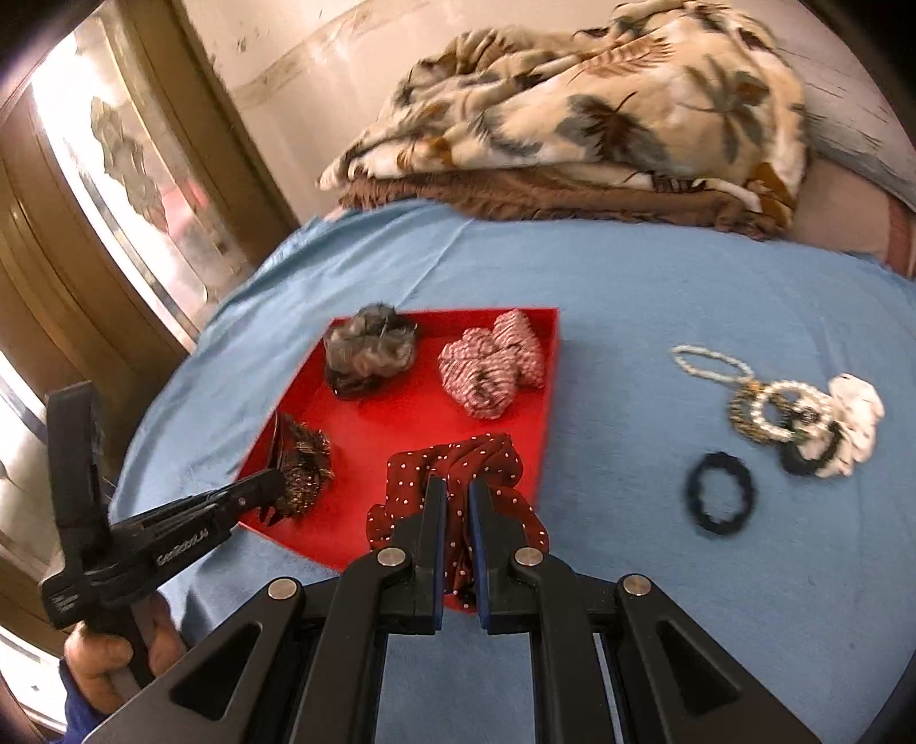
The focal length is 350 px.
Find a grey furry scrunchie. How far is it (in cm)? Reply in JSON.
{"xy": [370, 349], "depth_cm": 29.0}
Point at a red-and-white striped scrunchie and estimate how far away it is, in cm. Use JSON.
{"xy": [493, 369], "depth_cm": 25.7}
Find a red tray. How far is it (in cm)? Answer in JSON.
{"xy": [395, 435], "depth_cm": 28.4}
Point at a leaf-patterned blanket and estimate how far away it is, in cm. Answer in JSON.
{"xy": [573, 126], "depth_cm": 33.3}
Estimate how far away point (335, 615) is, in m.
0.06
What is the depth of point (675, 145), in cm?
28.9
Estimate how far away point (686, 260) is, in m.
0.33
